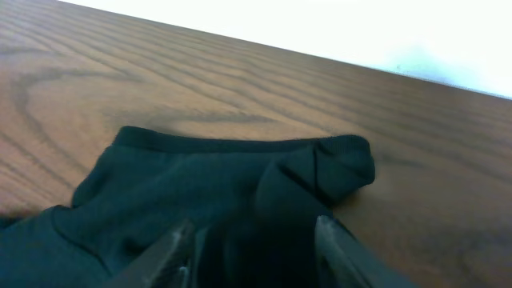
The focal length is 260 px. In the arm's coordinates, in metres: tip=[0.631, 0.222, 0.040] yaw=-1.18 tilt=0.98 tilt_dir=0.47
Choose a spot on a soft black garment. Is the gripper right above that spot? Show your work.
Soft black garment: pixel (253, 189)
Spot straight below the gripper: (259, 250)
Error right in the image ≈ -0.003 m
Error up in the image ≈ 0.029 m
Image right, in the arm's axes = (cos(yaw), sin(yaw)) = (cos(-1.18), sin(-1.18)) = (0.381, -0.925)
Image up, in the arm's axes = (-sin(yaw), cos(yaw)) = (0.925, 0.381)
Move = error right × image right + error up × image up = -0.003 × (0.381, -0.925) + 0.029 × (0.925, 0.381) = (0.026, 0.014) m
New position = tip + move = (0.631, 0.222) + (0.026, 0.014) = (0.657, 0.236) m
Distance to move = √(0.026² + 0.014²) = 0.030 m
Lined up (within 0.02 m)? 0.030 ≥ 0.02, so no
